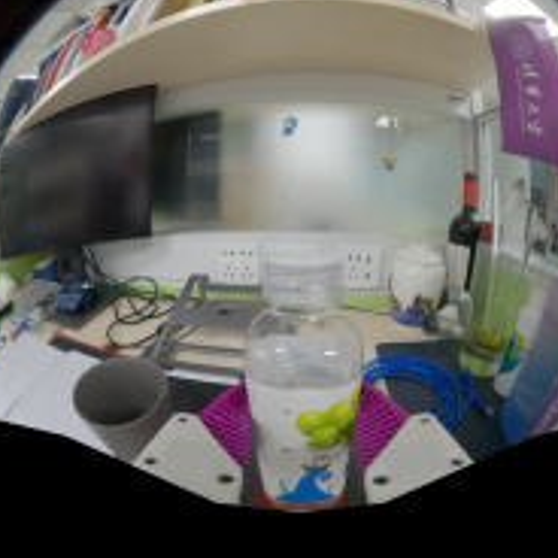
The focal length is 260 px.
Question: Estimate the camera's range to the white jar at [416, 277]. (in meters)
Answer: About 0.371 m.

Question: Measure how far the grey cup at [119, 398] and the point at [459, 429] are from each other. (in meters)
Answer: Approximately 0.349 m.

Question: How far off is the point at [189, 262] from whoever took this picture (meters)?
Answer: Looks like 0.535 m.

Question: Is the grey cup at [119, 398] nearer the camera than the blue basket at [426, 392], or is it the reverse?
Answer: It looks like the grey cup is nearer.

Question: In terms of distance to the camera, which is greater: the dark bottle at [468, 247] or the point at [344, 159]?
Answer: The point at [344, 159] is the farther one.

